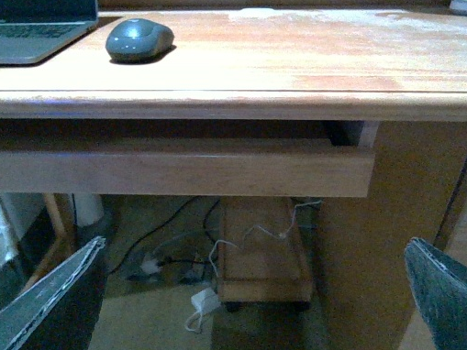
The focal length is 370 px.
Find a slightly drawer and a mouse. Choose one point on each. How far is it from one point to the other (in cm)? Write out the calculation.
Slightly drawer: pixel (135, 157), depth ≈ 34.8 cm
Mouse: pixel (137, 41), depth ≈ 37.5 cm
Gap across the image ≈ 12.0 cm
Depth gap = 37.5 - 34.8 = 2.7 cm
Straight-line distance = √(gap across the image² + depth gap²) = √(12.0² + 2.7²) = 12.3 cm
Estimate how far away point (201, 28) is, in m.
0.552
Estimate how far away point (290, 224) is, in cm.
121.2
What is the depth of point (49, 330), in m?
0.072
